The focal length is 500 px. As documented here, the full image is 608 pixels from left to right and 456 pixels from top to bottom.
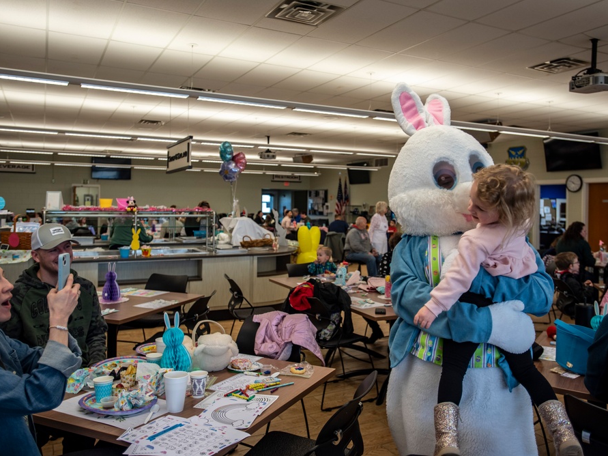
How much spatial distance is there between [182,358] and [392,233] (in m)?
11.9

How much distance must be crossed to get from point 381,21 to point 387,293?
2741 mm

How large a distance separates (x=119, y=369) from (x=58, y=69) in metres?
6.06

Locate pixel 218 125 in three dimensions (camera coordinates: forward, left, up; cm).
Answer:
(1150, 198, 235)

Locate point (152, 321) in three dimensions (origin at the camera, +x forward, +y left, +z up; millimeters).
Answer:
(4779, 1458, -902)

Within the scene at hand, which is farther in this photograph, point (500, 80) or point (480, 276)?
point (500, 80)

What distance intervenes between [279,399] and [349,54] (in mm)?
5015

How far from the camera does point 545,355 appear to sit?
2.88 meters

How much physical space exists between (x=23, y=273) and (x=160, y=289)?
238cm

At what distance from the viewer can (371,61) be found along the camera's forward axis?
21.2 feet

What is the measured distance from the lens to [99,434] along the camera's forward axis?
1789 mm

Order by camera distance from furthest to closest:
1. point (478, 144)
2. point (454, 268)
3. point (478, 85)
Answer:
1. point (478, 85)
2. point (478, 144)
3. point (454, 268)

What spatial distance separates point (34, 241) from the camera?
2.72m

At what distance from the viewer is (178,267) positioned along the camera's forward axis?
273 inches

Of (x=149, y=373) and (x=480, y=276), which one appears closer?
(x=480, y=276)

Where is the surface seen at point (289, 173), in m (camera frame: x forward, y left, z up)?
(19.94, 0.58, 2.16)

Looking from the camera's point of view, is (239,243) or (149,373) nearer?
(149,373)

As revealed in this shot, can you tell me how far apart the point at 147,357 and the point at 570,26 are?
5.29 meters

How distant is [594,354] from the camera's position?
218 cm

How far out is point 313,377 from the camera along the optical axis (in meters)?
2.41

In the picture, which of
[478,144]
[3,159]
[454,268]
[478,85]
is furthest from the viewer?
[3,159]

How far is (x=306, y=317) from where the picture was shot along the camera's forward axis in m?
3.46

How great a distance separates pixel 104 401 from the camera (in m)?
1.99
